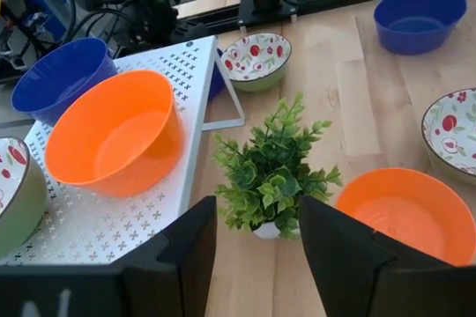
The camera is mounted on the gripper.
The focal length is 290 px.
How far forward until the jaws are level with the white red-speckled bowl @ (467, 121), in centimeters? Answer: 24.3 cm
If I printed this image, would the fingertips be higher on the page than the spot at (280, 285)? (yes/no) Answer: Yes
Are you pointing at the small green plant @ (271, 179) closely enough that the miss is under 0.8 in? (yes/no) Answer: No
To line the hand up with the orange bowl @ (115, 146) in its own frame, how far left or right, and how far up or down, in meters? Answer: Left: 0.128 m, down: 0.026 m
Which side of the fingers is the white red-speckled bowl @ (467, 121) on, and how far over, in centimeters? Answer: Right: 27.2 cm
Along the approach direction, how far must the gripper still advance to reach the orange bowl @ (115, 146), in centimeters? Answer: 17.1 cm
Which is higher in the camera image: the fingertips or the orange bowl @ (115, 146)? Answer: The orange bowl @ (115, 146)
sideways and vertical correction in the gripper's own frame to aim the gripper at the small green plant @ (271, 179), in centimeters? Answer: Right: 1.8 cm, down: 3.2 cm
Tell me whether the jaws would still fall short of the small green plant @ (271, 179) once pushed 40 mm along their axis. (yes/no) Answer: Yes
